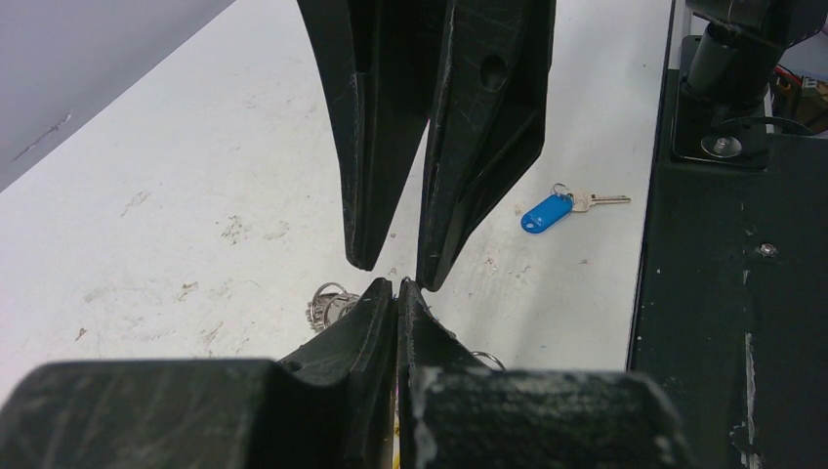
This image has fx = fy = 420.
Query: Give the distance from the end effector fingertips to the silver key.
Result: ~10.2 inches
Query: Is the blue tag beyond where the jaws end up after a 10 inches advance along their pointing direction? True or false?
Result: false
Query: Compute the lateral displacement of the blue tag from the center of the fingertips.
Result: right 4.8 inches
